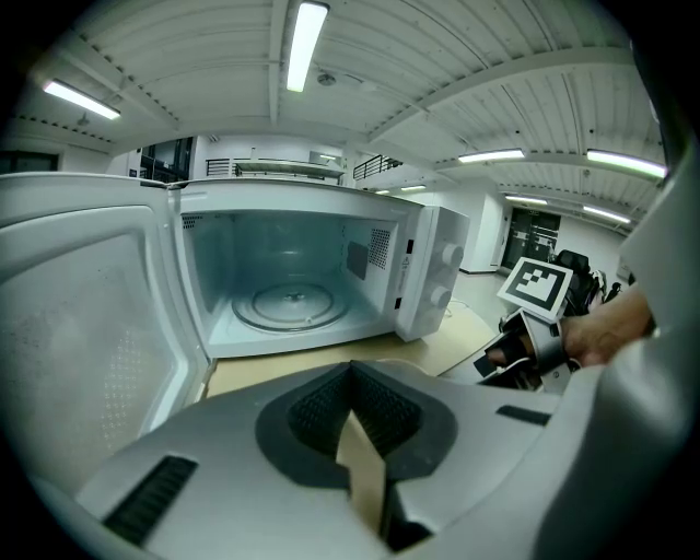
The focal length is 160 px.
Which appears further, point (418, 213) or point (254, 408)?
point (418, 213)

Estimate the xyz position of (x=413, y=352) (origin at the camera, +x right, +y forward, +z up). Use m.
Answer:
(0.124, 0.292, -0.137)

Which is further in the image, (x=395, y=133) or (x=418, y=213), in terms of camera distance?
(x=395, y=133)

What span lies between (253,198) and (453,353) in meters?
0.42

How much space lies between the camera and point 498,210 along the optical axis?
12.525 ft

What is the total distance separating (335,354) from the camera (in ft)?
0.90

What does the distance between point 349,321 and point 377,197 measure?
206mm

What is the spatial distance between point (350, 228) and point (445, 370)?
0.37m

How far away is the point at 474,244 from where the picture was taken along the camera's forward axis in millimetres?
3985

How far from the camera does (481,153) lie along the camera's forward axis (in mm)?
1935

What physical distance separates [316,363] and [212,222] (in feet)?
1.00

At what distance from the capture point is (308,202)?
17.7 cm

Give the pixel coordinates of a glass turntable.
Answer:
(290,305)

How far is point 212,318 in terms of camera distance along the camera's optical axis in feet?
0.71

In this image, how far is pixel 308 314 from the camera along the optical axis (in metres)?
0.30

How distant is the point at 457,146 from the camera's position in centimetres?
245.8

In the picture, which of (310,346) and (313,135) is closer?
(310,346)

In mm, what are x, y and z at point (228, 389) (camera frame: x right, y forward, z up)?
(-171, 178, -153)
